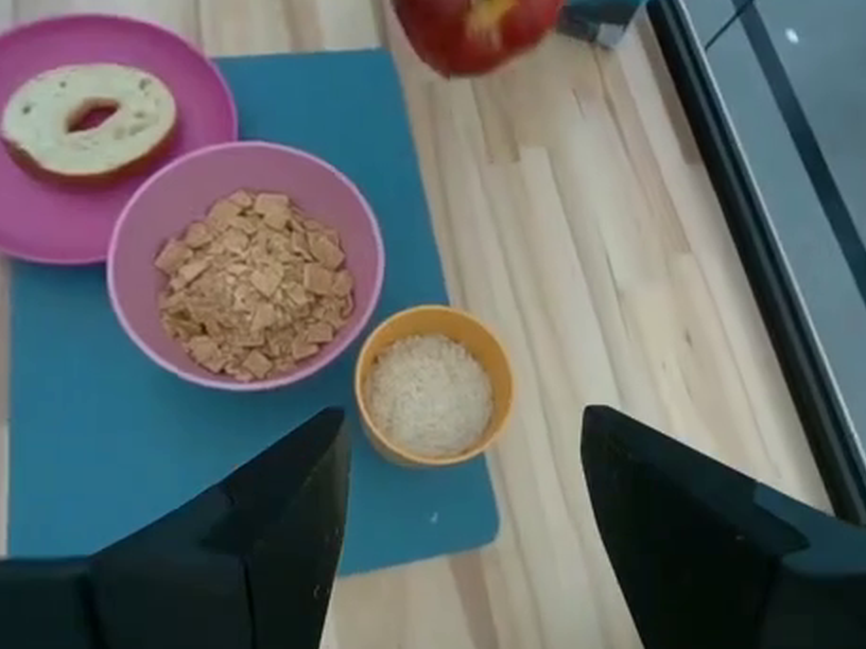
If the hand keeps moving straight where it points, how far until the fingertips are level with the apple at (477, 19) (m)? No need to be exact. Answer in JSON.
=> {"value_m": 0.18}
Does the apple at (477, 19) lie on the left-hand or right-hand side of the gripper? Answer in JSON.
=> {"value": "right"}
